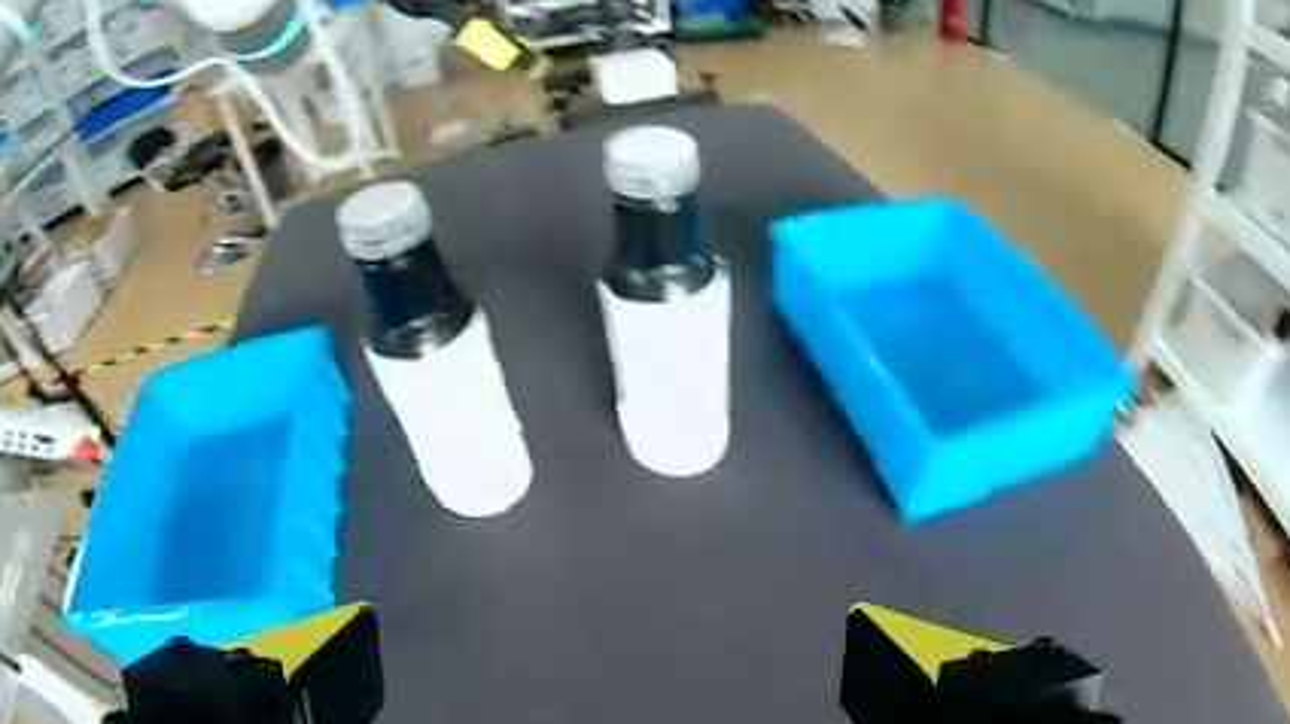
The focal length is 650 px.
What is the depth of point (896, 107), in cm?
265.3
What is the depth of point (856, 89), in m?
2.836
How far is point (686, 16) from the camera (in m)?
3.557
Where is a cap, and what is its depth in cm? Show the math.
Location: (652, 165)
Edges: (606, 162), (698, 162)
Apparent size = 698 - 606 = 92 px
Real size: about 4.0 cm
Depth = focal length * real size / apparent size = 650 * 4.0 / 92 = 28.3 cm
